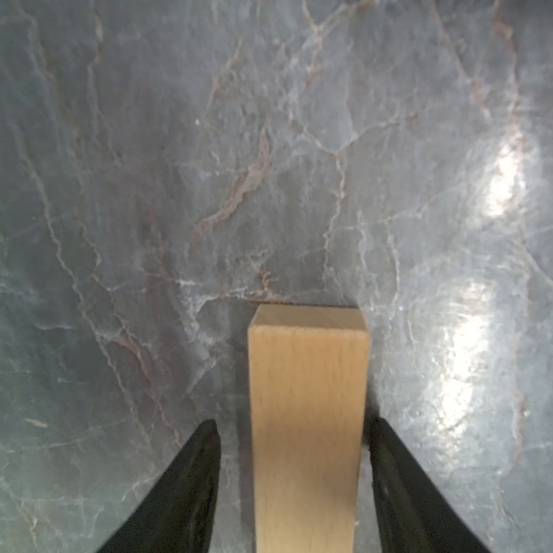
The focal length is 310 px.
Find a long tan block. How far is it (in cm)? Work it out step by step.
Position in the image: (308, 344)
Endpoints: (252, 428), (362, 428)
Span in the image = 362 − 252 = 110 px
True span ≈ 2.9 cm
Distance = focal length × true span ÷ span in the image = 310 × 2.9 ÷ 110 = 8.2 cm
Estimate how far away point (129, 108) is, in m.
0.08
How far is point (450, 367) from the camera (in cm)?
9.1
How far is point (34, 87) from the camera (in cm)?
7.9
